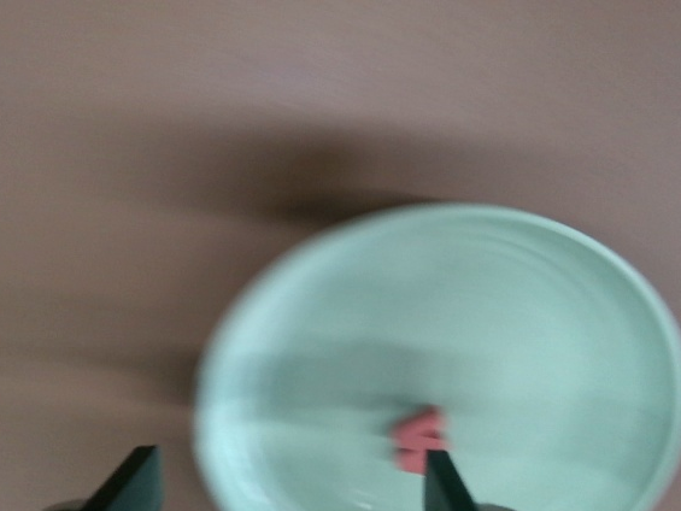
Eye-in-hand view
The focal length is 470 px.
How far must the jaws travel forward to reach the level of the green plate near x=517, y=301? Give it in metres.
about 0.034 m
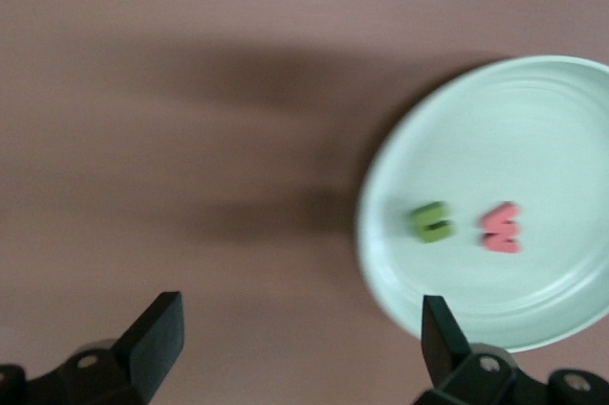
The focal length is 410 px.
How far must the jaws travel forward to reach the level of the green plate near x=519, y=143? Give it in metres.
about 0.092 m
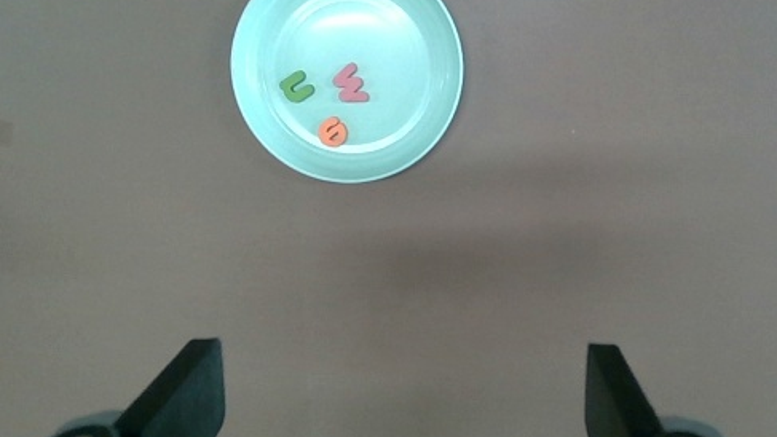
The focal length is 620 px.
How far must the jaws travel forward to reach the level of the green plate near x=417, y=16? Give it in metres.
about 0.393 m
